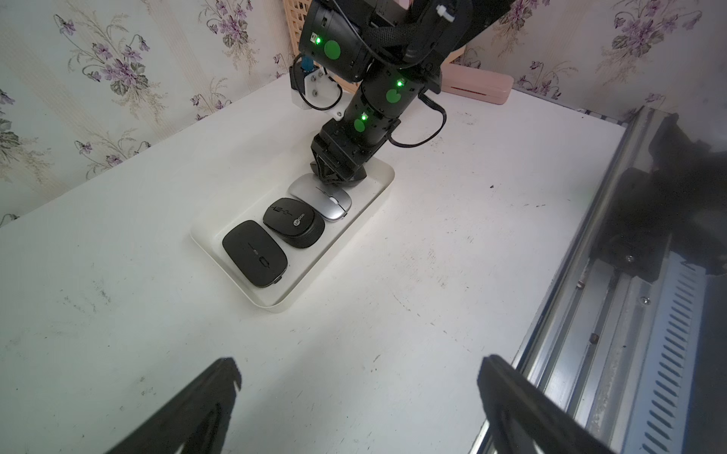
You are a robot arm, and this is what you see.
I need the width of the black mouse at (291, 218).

I'd say 0.06 m.

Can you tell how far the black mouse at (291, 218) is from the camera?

Looks like 0.37 m.

